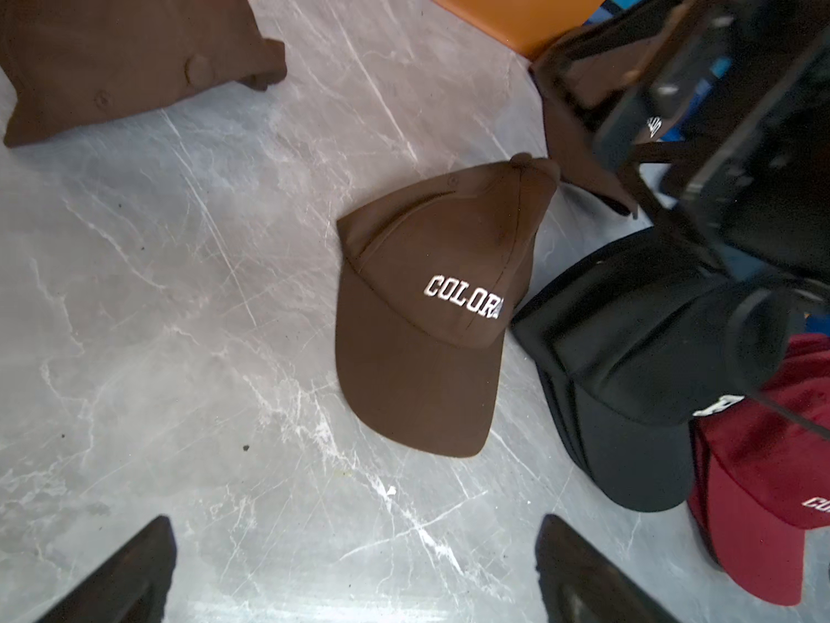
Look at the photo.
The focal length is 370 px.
Splitting the image down the middle and listing items per half, on which half's list, right or left, does the black cap at column 619, row 333 not appear? Left
Does the black cap at column 619, row 333 come before or after the image centre in a right-to-left scan? Before
Nudging the brown COLORADO baseball cap at column 435, row 245 sideways with fingers on its left side in the camera's view: toward the gripper or away from the gripper? Away from the gripper
